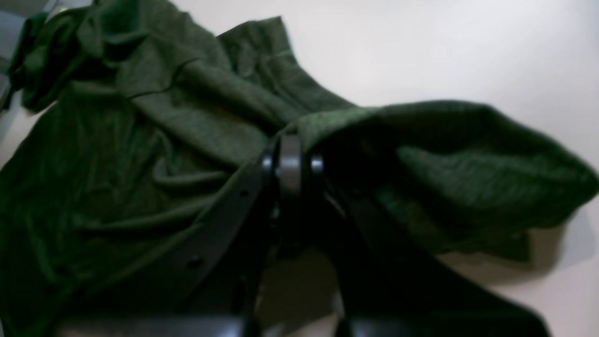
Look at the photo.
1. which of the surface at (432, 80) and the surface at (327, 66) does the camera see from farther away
That would be the surface at (327, 66).
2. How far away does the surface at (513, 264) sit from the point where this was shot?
Estimated at 10.2 cm.
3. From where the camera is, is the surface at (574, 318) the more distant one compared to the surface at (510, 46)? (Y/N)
N
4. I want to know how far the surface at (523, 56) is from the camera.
Estimated at 11.6 cm.
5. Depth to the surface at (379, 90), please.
About 14.1 cm from the camera.
